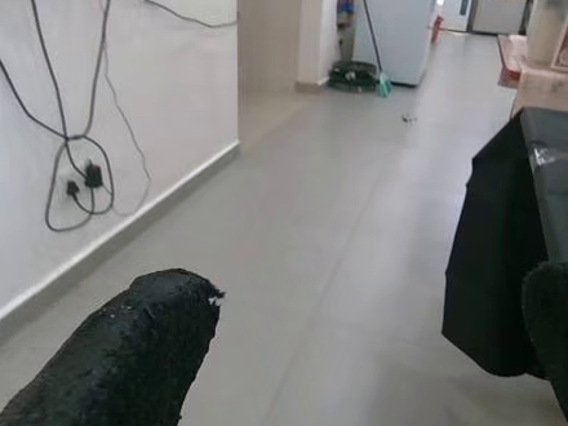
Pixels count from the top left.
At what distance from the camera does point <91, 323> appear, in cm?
8 cm
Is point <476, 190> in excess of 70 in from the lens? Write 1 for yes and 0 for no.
0
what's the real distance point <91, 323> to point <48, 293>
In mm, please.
1558 mm
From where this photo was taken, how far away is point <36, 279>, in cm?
147 cm
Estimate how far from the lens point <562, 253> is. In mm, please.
392 mm
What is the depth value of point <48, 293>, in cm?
149 cm
